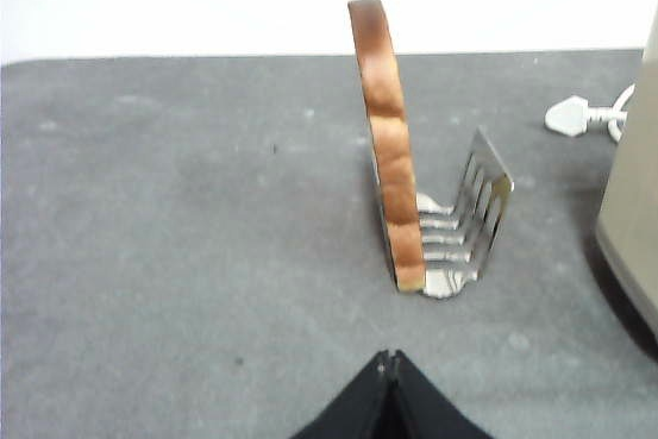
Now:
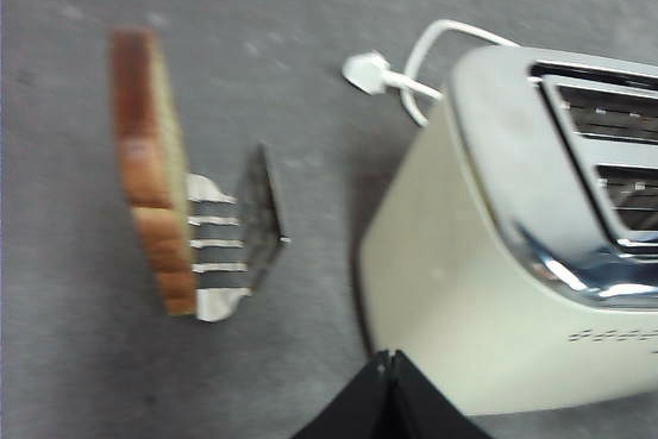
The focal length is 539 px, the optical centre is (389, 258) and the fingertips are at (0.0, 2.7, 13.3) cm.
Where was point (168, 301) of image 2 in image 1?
[398, 270]
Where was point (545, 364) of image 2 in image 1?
out of view
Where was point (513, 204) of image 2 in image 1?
out of view
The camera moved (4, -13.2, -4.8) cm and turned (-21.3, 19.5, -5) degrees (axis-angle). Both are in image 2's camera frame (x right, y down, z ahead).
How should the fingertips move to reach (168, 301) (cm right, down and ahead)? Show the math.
In image 1: (398, 270)
Lens distortion: small
Without the rotation = (398, 270) rotated by (21.3, -19.5, 5) degrees = (209, 46)
Shift in y = 46 - 301 = -255 px
Pixels from centre = 46 - 258 = -212 px
Depth = (focal length · move down - pixels from centre · move ahead) / shift = (539 · (-13.2) - (-212) · (-4.8)) / (-255) = (-7114.8 - 1017.6) / (-255) = -8132.4 / (-255) = 31.9 cm
Right of the camera = (x - centre x) · depth / focal length = (168 - 389) · 31.9 / 539 = -13.1 cm
Down from the camera = (y - centre y) · depth / focal length = (301 - 258) · 31.9 / 539 = 2.5 cm
From the fingertips = (right, down, depth) - fingertips = (-13.1, 2.5, 31.9) - (0.0, 2.7, 13.3) = (-13.1, -0.2, 18.6) cm
Between the fingers? no
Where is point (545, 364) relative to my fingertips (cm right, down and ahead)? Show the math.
In image 1: out of view, so can't triangulate
Depth by eye ≈ 26.7 cm
Right of the camera = (x - centre x) · depth / focal length = (545 - 389) · 26.7 / 539 = 7.7 cm
Down from the camera = (y - centre y) · depth / focal length = (364 - 258) · 26.7 / 539 = 5.3 cm
From the fingertips = (right, down, depth) - fingertips = (7.7, 5.3, 26.7) - (0.0, 2.7, 13.3) = (7.7, 2.6, 13.4) cm
Between the fingers? no
